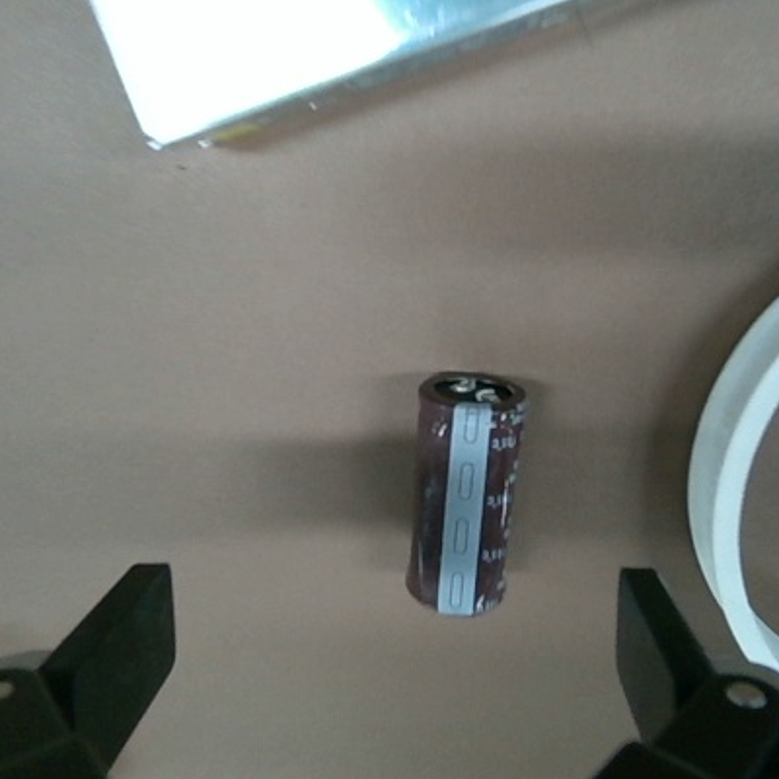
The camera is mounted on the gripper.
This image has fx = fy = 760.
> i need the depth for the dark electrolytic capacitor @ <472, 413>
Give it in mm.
Estimated at 195 mm.
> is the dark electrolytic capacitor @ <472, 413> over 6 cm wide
nope
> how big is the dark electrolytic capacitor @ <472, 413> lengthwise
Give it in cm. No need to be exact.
7 cm.
